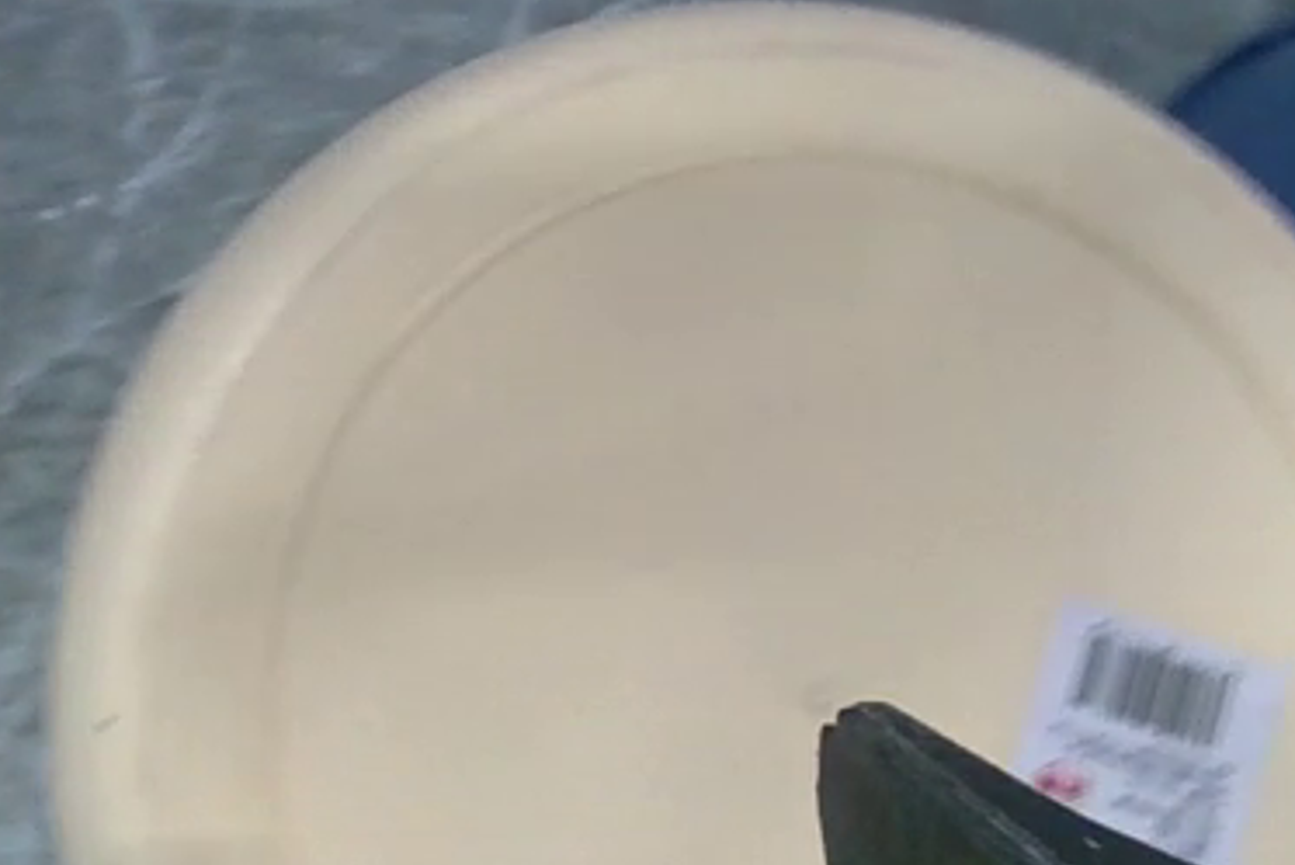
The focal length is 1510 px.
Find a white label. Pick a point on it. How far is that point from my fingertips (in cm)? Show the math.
Where the fingertips would meet: at (392, 735), depth ≈ 14.9 cm
White label: at (1143, 745), depth ≈ 19.9 cm
Forward = object depth - fingertip depth = 19.9 - 14.9 = 5.0 cm
Right of the fingertips ≈ 9.8 cm
Down from the fingertips ≈ 0.8 cm
Total distance = √(forward² + right² + down²) = √(5.0² + 9.8² + 0.8²) = 11.0 cm
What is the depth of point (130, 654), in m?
0.19
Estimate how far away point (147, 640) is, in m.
0.19
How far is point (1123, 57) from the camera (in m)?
0.47
